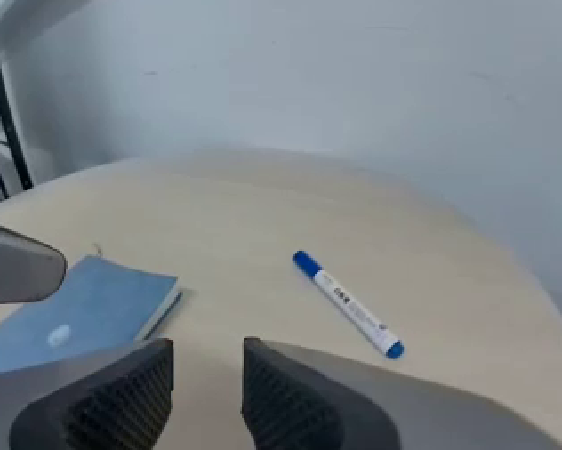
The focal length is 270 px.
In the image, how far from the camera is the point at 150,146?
0.925 meters

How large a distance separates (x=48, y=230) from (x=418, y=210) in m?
0.619

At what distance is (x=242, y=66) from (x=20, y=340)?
2.476 ft

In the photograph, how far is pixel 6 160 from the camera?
152.2 centimetres

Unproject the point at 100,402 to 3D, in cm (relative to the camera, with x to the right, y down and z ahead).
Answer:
(-3.9, 4.4, 4.8)

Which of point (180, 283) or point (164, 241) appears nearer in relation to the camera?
point (180, 283)

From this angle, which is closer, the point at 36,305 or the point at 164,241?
the point at 36,305

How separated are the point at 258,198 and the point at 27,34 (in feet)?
5.918

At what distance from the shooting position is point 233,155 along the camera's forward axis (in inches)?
27.09

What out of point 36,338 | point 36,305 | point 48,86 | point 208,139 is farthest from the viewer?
point 48,86

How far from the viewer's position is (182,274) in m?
0.289

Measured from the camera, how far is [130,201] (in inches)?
17.36

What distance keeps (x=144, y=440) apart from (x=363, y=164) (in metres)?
0.691

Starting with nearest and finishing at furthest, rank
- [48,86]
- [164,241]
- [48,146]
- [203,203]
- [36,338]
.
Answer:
1. [36,338]
2. [164,241]
3. [203,203]
4. [48,86]
5. [48,146]

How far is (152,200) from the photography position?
1.466 feet

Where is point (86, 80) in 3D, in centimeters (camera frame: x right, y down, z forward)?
(-84.7, -66.0, 89.6)

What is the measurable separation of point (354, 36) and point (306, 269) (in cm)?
54.5

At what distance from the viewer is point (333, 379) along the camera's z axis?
80mm

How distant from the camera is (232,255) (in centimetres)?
32.5

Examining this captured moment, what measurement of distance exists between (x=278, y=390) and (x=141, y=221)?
37.3cm

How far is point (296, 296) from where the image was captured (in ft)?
0.906

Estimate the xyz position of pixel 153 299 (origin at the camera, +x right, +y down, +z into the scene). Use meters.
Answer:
(-0.117, 0.073, 0.230)

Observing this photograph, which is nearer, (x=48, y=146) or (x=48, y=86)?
(x=48, y=86)
